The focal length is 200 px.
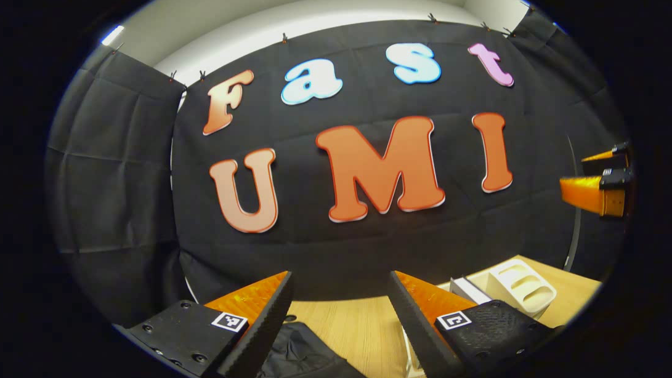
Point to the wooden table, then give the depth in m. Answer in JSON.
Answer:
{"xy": [369, 327], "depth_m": 0.490}

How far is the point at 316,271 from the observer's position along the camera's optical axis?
65.5 centimetres

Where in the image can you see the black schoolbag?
(307, 364)

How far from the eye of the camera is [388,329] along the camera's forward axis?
456mm

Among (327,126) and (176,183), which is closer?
(327,126)

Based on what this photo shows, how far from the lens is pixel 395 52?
56.6 centimetres

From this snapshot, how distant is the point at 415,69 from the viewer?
563 millimetres

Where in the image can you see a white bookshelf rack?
(523, 290)

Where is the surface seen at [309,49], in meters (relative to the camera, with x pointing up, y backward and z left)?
(0.676, -0.638, 0.114)

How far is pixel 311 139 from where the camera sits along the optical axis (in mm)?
617

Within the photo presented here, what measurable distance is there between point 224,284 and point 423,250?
0.90m

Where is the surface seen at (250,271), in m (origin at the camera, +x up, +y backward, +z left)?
(-0.393, -0.706, 0.355)

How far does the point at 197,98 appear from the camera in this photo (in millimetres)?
726

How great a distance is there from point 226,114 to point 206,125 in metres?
0.13

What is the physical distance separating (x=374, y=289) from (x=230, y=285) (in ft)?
2.16

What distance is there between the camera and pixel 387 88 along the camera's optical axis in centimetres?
58.2

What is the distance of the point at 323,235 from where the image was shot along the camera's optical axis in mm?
633

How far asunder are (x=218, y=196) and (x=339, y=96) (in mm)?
633
